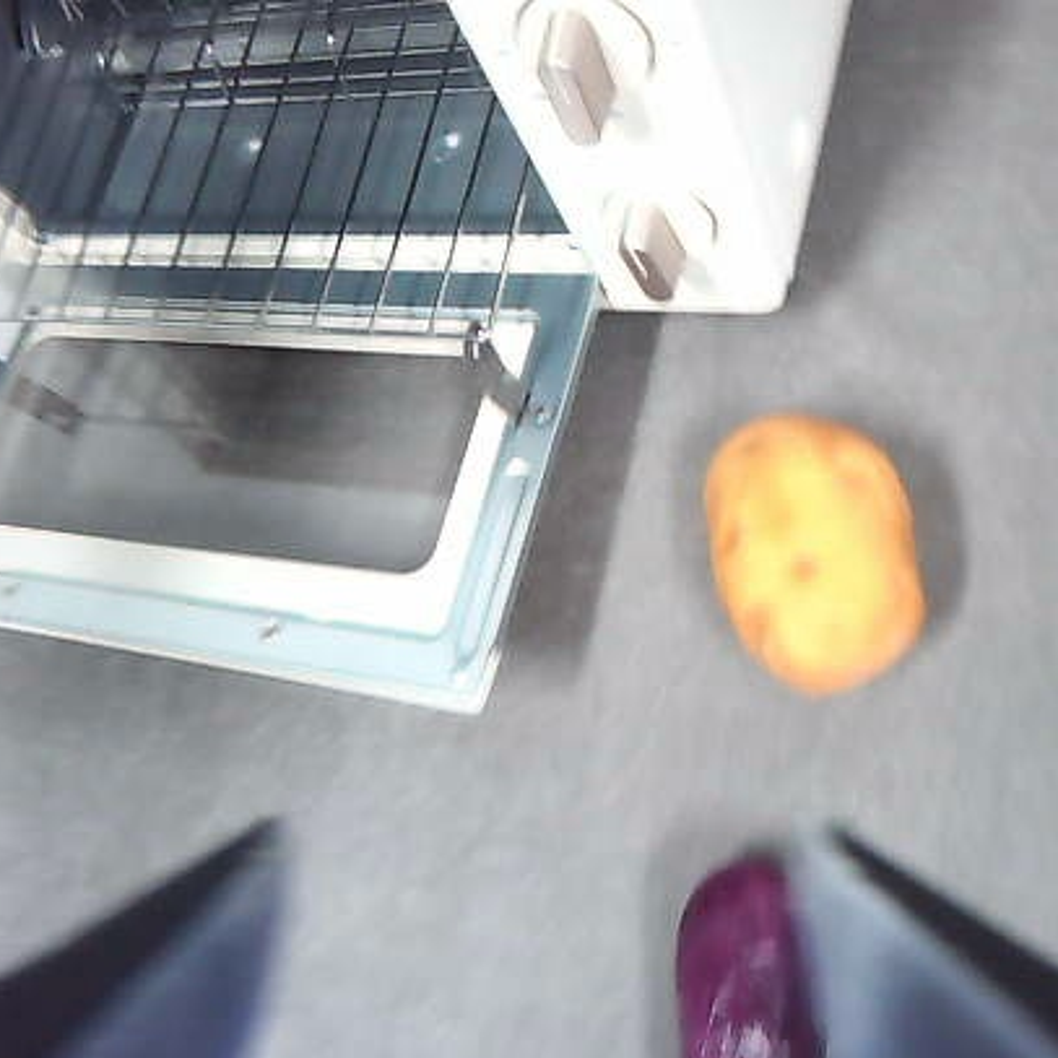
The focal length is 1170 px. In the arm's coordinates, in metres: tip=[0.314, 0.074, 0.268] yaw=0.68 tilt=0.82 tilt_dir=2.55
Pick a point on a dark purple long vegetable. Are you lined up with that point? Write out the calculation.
Dark purple long vegetable: pixel (744, 1020)
Going straight down, the gripper lands at: (792, 1008)
Gap right in the picture ~ -0.013 m
Gap up in the picture ~ -0.003 m
Picture right, in the arm's axes = (cos(yaw), sin(yaw)) = (cos(0.68), sin(0.68)) = (0.778, 0.629)
Picture up, in the arm's axes = (-sin(yaw), cos(yaw)) = (-0.629, 0.778)
Move = gap right * picture right + gap up * picture up = -0.013 * (0.778, 0.629) + (-0.003) * (-0.629, 0.778) = (-0.008, -0.011) m
New position = tip + move = (0.314, 0.074) + (-0.008, -0.011) = (0.306, 0.063) m
Length of the move = sqrt((-0.008)**2 + (-0.011)**2) = 0.014 m
Lined up (within 0.02 m)? 0.014 < 0.02, so yes
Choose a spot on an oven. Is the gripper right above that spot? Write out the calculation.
Oven: pixel (289, 253)
Going straight down, the gripper lands at: (792, 1008)
Gap right in the picture ~ -0.173 m
Gap up in the picture ~ 0.284 m
Picture right, in the arm's axes = (cos(yaw), sin(yaw)) = (cos(0.68), sin(0.68)) = (0.778, 0.629)
Picture up, in the arm's axes = (-sin(yaw), cos(yaw)) = (-0.629, 0.778)
Move = gap right * picture right + gap up * picture up = -0.173 * (0.778, 0.629) + 0.284 * (-0.629, 0.778) = (-0.313, 0.112) m
New position = tip + move = (0.314, 0.074) + (-0.313, 0.112) = (0.001, 0.186) m
Length of the move = sqrt((-0.313)**2 + 0.112**2) = 0.332 m
Lined up (within 0.02 m)? 0.332 >= 0.02, so no
